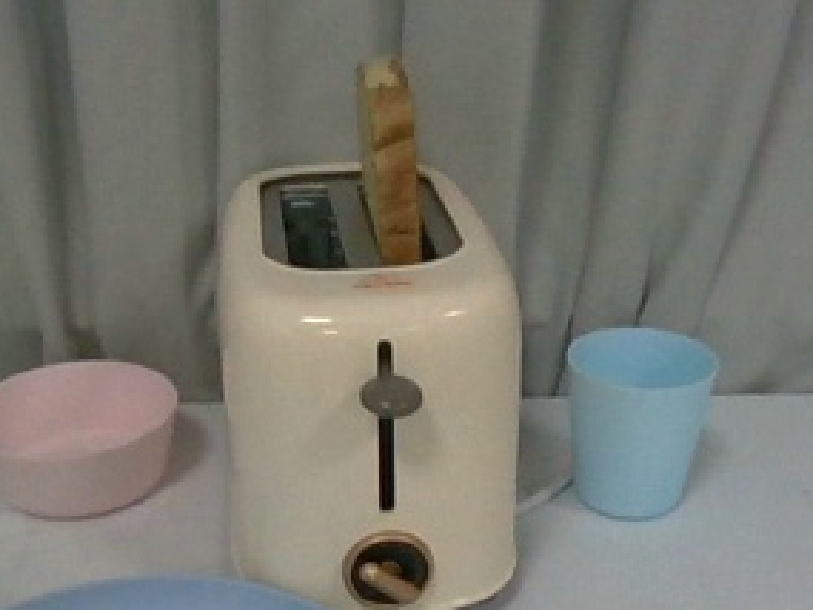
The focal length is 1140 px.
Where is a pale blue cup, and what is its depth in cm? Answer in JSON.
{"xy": [637, 460], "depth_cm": 57.8}
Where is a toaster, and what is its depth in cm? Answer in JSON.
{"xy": [369, 374], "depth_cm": 45.4}
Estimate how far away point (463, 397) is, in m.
0.47
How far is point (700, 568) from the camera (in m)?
0.57
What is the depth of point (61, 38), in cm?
59.4
